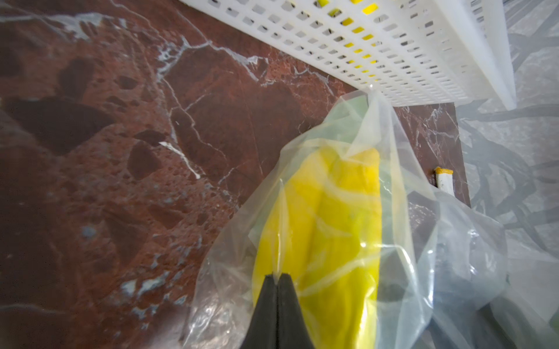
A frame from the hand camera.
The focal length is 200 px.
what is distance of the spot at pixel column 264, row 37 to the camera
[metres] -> around 0.139 m
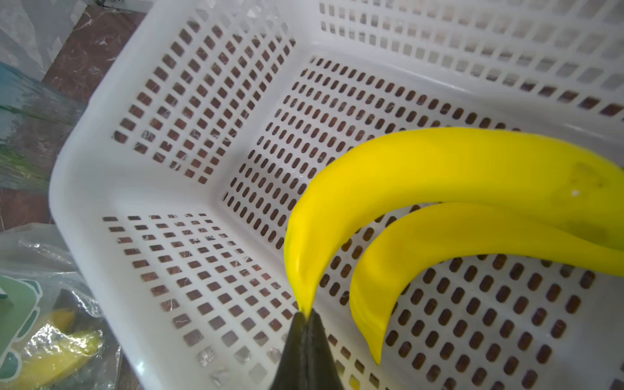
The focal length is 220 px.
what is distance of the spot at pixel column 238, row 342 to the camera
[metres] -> around 0.113 m
